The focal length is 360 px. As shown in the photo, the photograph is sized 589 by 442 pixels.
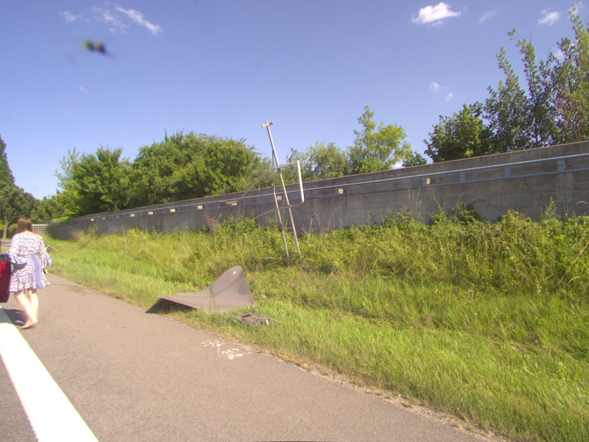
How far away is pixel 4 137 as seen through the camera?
50.5 m

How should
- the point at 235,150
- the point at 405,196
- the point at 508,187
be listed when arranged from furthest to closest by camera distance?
the point at 235,150 → the point at 405,196 → the point at 508,187

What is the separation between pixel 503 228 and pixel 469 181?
1.46m

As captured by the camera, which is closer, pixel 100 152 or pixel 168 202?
pixel 168 202

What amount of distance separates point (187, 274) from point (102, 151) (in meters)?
20.3

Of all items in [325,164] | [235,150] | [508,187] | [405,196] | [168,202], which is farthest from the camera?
[168,202]

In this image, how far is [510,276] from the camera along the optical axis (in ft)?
19.6

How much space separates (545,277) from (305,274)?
4859 millimetres

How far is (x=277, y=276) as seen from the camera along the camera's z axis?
9130 millimetres

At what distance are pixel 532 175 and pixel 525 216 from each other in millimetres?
725

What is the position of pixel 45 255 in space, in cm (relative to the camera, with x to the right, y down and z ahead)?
(-419, 56, 604)

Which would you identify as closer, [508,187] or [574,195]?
[574,195]

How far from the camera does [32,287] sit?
579 cm

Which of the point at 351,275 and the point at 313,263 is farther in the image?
the point at 313,263

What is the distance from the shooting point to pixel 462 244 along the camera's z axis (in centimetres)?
696

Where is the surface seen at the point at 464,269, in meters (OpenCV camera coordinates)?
(3.08, 0.85, 6.58)

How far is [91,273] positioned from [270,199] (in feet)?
21.1

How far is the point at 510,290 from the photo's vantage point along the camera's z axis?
5.90 metres

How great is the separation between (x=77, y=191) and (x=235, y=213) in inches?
1038

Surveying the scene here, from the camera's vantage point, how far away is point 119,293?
8.44 metres

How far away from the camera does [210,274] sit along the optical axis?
435 inches

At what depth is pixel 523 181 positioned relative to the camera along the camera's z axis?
7052mm

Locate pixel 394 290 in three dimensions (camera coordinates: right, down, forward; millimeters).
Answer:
(1909, 1279, 6919)
